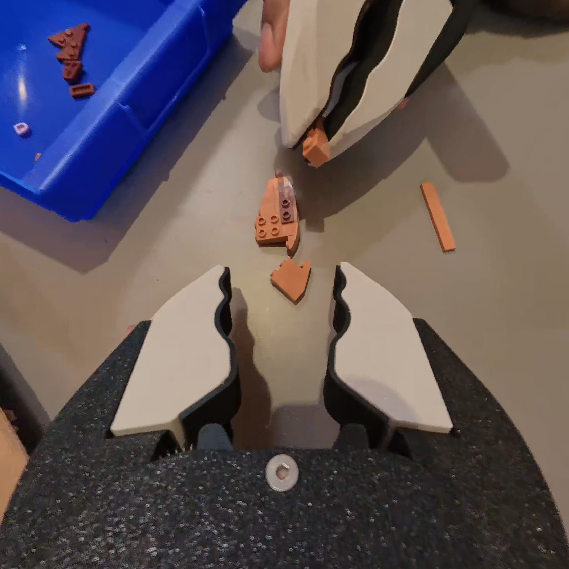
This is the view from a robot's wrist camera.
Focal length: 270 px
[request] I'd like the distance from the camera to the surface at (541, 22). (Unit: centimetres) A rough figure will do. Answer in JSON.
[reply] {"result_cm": 22}
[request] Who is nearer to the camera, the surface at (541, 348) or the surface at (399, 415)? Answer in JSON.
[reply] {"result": "surface at (399, 415)"}
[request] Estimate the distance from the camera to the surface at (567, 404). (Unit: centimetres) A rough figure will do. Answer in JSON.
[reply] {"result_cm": 15}
